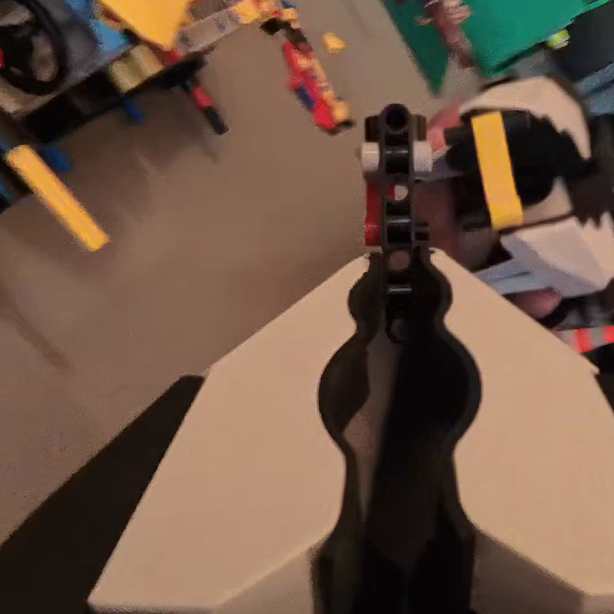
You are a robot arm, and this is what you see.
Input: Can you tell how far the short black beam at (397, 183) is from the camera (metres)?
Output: ~0.142 meters
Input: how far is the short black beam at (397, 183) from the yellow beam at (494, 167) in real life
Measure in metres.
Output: ~0.036 meters
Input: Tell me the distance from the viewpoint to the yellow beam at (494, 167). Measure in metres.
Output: ~0.160 meters
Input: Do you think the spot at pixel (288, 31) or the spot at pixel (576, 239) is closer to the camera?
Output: the spot at pixel (576, 239)
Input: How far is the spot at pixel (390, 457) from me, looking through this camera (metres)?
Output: ~0.267 meters
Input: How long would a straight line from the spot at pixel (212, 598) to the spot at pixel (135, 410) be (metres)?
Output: ~0.120 meters
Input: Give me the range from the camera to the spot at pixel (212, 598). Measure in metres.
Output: ~0.066 meters
